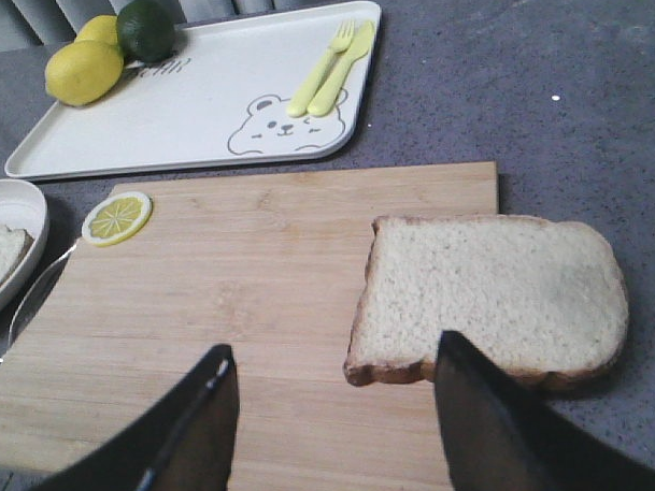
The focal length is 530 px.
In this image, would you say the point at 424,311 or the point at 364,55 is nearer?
the point at 424,311

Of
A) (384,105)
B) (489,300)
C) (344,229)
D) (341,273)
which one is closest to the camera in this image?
(489,300)

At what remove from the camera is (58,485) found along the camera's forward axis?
6.6 centimetres

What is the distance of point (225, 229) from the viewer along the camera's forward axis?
0.398m

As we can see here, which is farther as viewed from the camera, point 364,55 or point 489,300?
point 364,55

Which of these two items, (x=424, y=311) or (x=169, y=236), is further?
(x=169, y=236)

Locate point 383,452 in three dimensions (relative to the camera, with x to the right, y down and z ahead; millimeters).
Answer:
(27, 101, 261)

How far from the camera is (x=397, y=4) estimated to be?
60.5 cm

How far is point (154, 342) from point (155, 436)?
28.1 centimetres

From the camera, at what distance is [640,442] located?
251mm

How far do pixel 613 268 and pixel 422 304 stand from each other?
0.329 feet

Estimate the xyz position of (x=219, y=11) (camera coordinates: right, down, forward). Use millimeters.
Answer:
(-143, -312, 704)

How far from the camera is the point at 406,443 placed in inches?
10.30

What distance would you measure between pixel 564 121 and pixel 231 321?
291 mm

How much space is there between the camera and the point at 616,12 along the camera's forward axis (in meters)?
0.487

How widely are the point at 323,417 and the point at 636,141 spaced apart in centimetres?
29.1

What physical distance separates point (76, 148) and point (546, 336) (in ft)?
1.622

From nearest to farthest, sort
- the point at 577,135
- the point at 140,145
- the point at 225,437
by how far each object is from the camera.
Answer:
the point at 225,437
the point at 577,135
the point at 140,145

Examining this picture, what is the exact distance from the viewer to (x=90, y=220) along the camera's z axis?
438 millimetres

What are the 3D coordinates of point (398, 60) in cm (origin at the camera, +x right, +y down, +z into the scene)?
(7.1, -18.5, 52.6)

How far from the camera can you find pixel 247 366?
12.33 inches

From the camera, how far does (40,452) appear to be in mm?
312

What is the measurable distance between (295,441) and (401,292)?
0.318ft
